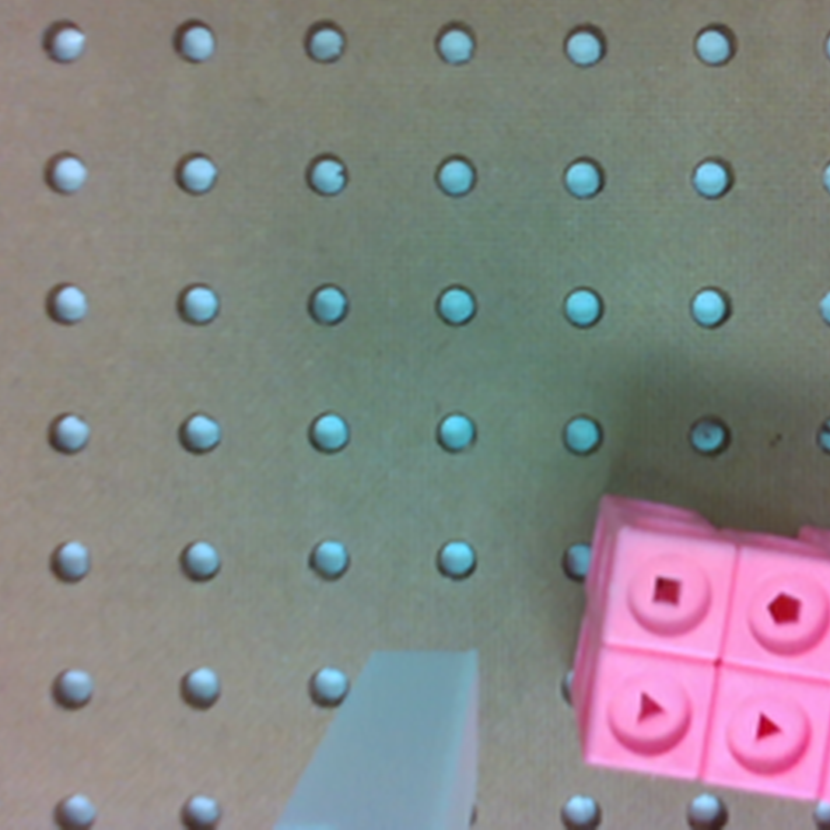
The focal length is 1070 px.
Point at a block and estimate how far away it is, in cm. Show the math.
Location: (772, 719)
Opposite edges: (712, 724), (826, 742)
Apparent size = sqrt((826 - 712)^2 + (742 - 724)^2) = 115 px
Physical size ≈ 1.9 cm
Depth = focal length * physical size / apparent size = 1070 * 1.9 / 115 = 17.7 cm
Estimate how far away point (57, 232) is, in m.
0.211
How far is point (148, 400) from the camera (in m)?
0.212
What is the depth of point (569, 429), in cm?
21.5
